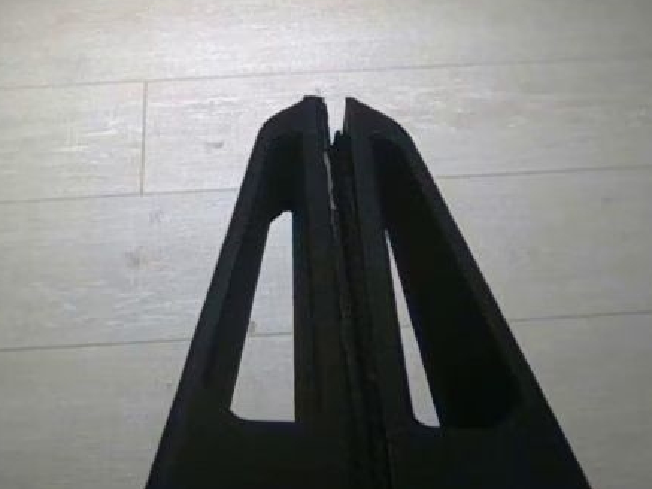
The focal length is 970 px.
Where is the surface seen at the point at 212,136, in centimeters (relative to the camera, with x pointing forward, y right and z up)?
(110.7, -13.1, 12.7)

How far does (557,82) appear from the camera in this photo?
46.93 inches

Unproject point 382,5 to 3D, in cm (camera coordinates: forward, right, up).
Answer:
(129.0, 7.5, 32.4)

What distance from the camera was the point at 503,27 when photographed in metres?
1.266

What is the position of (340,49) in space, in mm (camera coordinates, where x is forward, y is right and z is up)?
(1222, 18, 250)

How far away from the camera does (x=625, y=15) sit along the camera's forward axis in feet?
4.225

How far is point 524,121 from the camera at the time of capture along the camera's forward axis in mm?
1139

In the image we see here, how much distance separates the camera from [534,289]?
3.195ft

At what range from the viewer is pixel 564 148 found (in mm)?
1113

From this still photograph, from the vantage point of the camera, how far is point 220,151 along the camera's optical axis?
3.580ft

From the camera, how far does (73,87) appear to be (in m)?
1.157

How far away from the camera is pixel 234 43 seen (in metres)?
1.226

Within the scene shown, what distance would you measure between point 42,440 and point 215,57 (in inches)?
21.86
